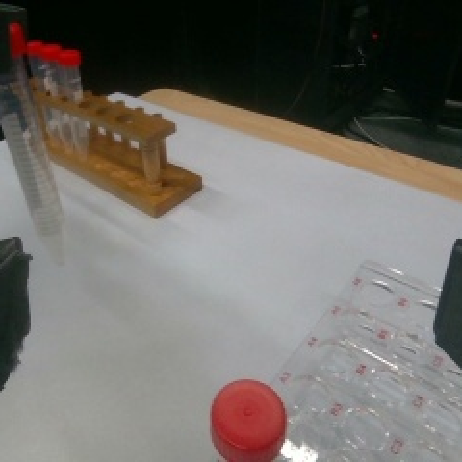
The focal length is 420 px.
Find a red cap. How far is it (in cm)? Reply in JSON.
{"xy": [249, 418], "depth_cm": 11.2}
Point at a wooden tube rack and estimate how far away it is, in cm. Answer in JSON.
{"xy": [124, 166], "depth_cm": 45.7}
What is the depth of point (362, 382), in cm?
18.1
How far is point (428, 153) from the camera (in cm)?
163.7
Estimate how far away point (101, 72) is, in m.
1.387
